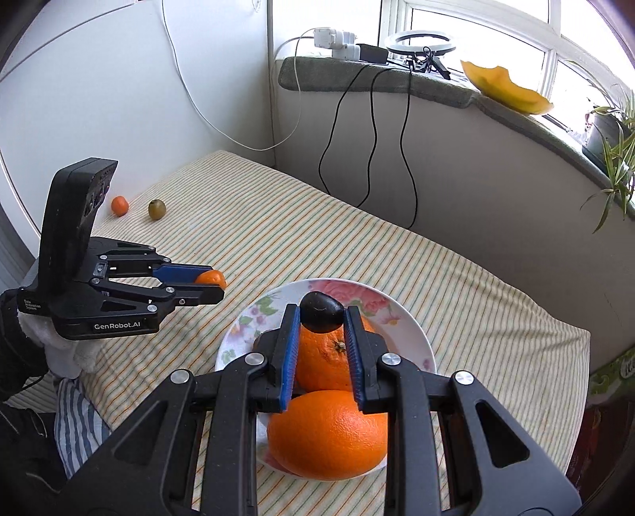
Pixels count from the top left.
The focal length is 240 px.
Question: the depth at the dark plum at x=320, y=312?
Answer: 12.0cm, roughly.

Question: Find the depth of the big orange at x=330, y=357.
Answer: Its depth is about 15.2cm.

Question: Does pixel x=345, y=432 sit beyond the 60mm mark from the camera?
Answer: Yes

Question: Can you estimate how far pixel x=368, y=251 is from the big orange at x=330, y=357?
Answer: The distance is about 17.2cm.

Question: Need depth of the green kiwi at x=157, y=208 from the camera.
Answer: Estimated at 33.2cm.

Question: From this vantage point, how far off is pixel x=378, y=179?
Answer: Approximately 47.7cm.

